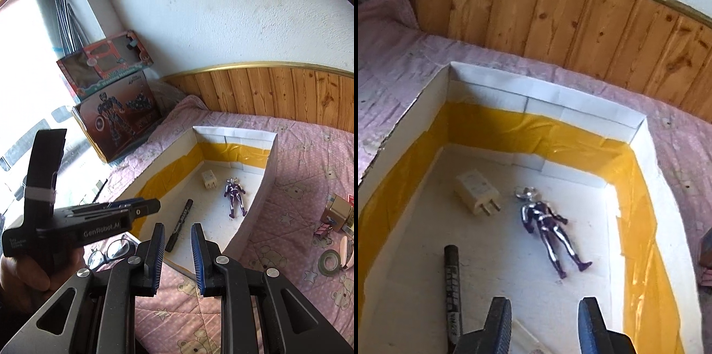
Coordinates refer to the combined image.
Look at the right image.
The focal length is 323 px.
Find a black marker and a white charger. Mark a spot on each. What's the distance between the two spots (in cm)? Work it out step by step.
Black marker: pixel (451, 290), depth: about 26.5 cm
White charger: pixel (474, 193), depth: about 32.8 cm
Gap in the image plane: about 8.9 cm
Depth gap = 32.8 - 26.5 = 6.3 cm
Distance = sqrt(gap in the image plane^2 + depth gap^2) = sqrt(8.9^2 + 6.3^2) = 10.9 cm
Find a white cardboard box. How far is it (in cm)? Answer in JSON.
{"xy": [545, 96], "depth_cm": 32.1}
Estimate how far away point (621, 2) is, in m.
0.505
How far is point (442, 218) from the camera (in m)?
0.323
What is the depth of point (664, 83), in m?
0.616
